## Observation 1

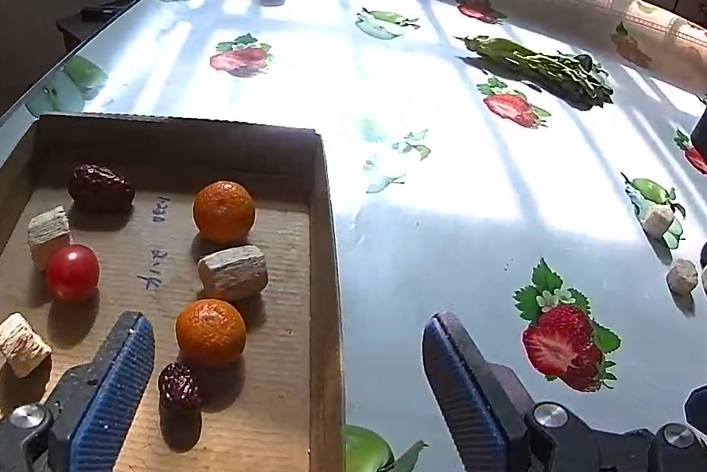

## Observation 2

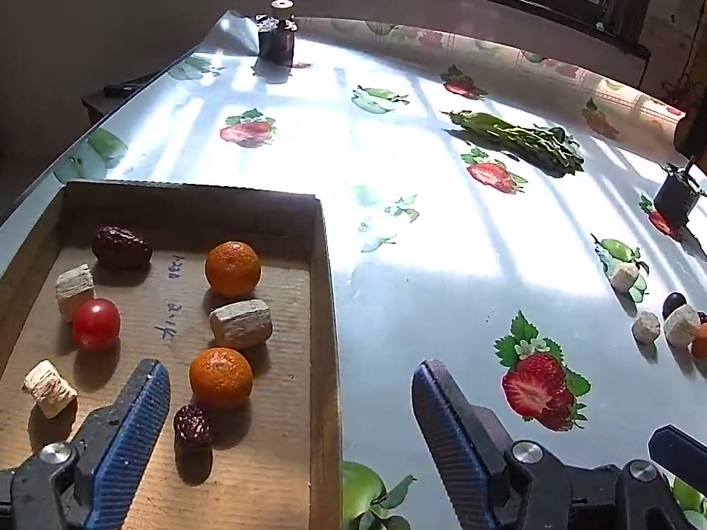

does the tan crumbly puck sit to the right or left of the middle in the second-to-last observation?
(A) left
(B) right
(A)
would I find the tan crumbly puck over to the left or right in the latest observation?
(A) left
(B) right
(A)
